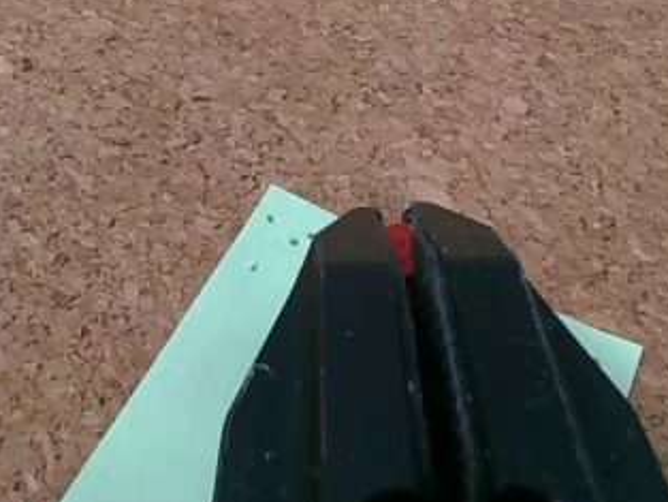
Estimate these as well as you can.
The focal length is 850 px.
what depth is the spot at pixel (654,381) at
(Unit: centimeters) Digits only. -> 10.1
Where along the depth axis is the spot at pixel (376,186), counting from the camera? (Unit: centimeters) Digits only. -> 11.3
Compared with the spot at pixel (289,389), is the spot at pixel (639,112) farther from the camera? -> Yes
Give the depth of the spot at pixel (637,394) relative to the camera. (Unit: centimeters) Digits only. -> 10.0
